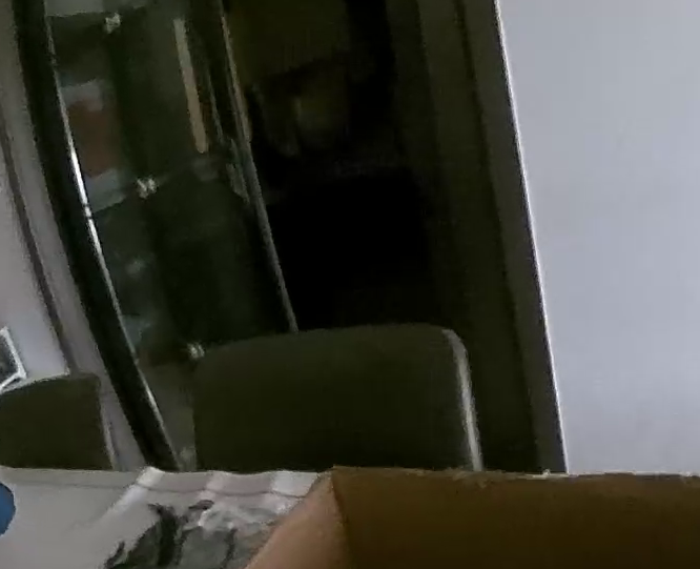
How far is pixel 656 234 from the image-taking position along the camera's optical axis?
3.630 feet

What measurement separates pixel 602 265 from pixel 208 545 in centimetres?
91.0

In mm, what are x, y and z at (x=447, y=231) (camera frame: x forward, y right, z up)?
(1514, 221, 124)

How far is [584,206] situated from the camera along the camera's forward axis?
115.4cm

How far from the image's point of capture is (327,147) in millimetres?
1563

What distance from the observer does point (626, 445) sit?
4.137 ft

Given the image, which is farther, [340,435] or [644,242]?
[644,242]

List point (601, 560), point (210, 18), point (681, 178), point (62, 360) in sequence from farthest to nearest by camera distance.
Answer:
point (62, 360), point (210, 18), point (681, 178), point (601, 560)

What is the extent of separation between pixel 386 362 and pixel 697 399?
33.28 inches

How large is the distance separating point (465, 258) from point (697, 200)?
561 mm

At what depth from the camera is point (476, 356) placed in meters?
1.551

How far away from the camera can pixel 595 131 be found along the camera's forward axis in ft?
3.630

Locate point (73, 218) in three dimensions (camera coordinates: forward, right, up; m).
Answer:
(1.924, -0.880, 0.256)

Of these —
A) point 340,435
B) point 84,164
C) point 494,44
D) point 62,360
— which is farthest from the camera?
point 62,360

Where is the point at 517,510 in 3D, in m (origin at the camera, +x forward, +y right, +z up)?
(0.272, 0.075, -0.102)

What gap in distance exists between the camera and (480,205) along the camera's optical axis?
1.363m

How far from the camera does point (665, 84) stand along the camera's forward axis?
1.023 meters

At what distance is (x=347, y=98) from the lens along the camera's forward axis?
1513 millimetres

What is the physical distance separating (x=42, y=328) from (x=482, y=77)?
160.0cm

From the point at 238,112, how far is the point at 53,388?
0.877 meters

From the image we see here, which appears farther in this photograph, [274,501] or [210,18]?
[210,18]

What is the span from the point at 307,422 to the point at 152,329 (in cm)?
141.1

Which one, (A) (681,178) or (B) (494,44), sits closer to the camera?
(A) (681,178)
